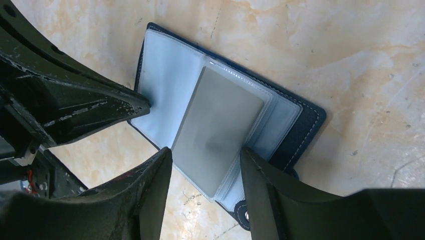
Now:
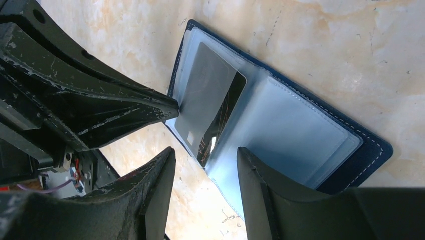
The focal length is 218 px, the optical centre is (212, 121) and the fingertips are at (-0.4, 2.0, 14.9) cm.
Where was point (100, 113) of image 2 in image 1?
[67, 107]
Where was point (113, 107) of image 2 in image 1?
[80, 100]
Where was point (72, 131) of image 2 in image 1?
[37, 120]
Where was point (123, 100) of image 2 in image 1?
[89, 90]
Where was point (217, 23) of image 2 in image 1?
[169, 20]
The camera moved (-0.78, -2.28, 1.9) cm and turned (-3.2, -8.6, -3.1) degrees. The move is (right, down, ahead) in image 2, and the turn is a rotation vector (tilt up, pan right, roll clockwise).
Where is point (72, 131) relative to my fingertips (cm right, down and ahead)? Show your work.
Same point in image 1: (37, 120)
Lens distortion: small
With the camera's turn undone = (37, 120) rotated by (3.2, 8.6, 3.1) degrees = (86, 101)
Shift in y = 101 - 131 = -30 px
Pixels from centre = 101 - 121 = -20 px
Depth = (focal length · move down - pixels from centre · move ahead) / shift = (218 · (-2.28) - (-20) · 1.9) / (-30) = (-497.04 - (-38)) / (-30) = -459.04 / (-30) = 15.3 cm
Right of the camera ≈ -10.0 cm
Down from the camera ≈ 0.7 cm
Offset = (right, down, depth) - fingertips = (-10.0, 0.7, 15.3) - (-0.4, 2.0, 14.9) = (-9.6, -1.3, 0.4) cm
Between the fingers? no
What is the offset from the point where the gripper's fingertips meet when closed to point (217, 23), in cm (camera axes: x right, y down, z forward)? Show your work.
Same point in image 1: (169, 20)
Lens distortion: small
With the camera's turn undone = (169, 20) rotated by (3.2, 8.6, 3.1) degrees = (207, 5)
Shift in y = 5 - 23 = -18 px
Pixels from centre = 5 - 121 = -116 px
Depth = (focal length · move down - pixels from centre · move ahead) / shift = (218 · (-2.28) - (-116) · 1.9) / (-18) = (-497.04 - (-220.4)) / (-18) = -276.64 / (-18) = 15.4 cm
Right of the camera = (x - centre x) · depth / focal length = (217 - 212) · 15.4 / 218 = 0.4 cm
Down from the camera = (y - centre y) · depth / focal length = (23 - 121) · 15.4 / 218 = -6.9 cm
Offset = (right, down, depth) - fingertips = (0.4, -6.9, 15.4) - (-0.4, 2.0, 14.9) = (0.8, -8.9, 0.5) cm
Between the fingers? no
